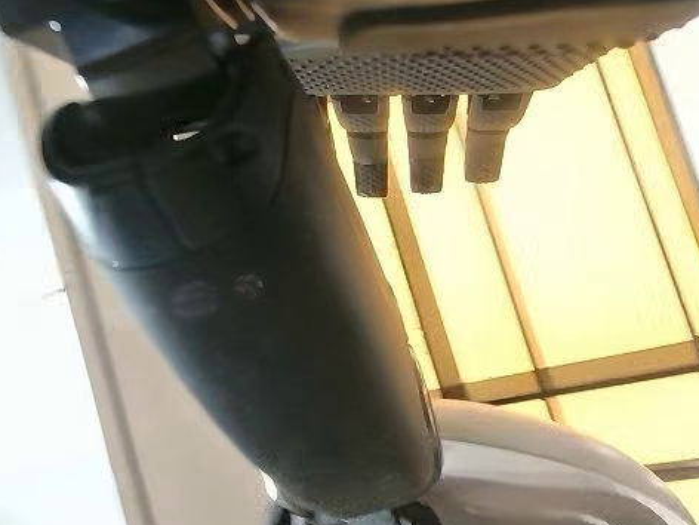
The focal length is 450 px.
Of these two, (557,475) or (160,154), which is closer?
(160,154)

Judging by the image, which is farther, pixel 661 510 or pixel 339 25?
pixel 661 510

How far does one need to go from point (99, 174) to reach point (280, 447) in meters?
0.05

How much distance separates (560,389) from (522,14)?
2.410ft

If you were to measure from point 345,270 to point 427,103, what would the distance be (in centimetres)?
8.4

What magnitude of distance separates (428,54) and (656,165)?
27.23 inches

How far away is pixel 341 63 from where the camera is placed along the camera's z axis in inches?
2.70

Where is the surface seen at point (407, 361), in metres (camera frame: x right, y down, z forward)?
(0.011, 0.018, 0.081)

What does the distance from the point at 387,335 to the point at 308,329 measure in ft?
0.05

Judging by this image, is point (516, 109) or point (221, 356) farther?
point (516, 109)

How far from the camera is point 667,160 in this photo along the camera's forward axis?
0.59m

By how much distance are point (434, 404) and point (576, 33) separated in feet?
0.60

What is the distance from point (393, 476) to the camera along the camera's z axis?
93mm

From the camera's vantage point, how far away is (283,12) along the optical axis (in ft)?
0.17

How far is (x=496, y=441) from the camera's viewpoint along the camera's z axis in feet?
0.68

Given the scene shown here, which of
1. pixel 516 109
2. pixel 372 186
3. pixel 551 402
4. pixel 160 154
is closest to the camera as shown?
pixel 160 154

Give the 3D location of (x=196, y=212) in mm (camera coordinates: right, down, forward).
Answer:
(-17, -5, 52)

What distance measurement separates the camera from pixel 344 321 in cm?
6.6

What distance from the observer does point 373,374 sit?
0.241ft

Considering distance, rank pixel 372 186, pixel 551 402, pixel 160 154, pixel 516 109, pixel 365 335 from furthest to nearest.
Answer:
pixel 551 402 > pixel 372 186 > pixel 516 109 > pixel 365 335 > pixel 160 154

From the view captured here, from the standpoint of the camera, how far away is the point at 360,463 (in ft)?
0.28

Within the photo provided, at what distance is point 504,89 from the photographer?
82 millimetres

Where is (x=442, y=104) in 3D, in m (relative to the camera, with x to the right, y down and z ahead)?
(0.027, -0.045, 0.127)
